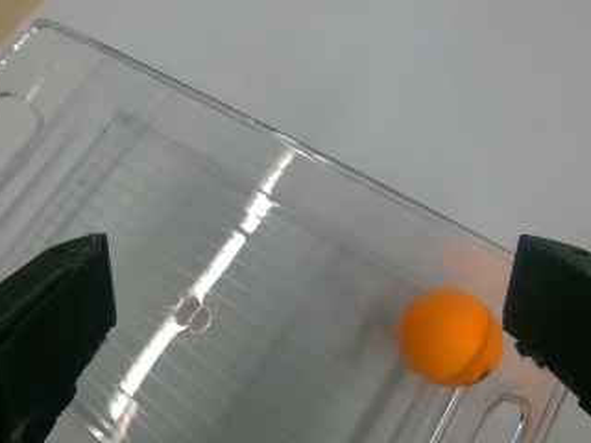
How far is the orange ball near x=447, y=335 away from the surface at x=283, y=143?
0.139 m

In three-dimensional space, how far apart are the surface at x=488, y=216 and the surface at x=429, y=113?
0.069 m

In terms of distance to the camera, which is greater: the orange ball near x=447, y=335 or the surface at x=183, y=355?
the surface at x=183, y=355

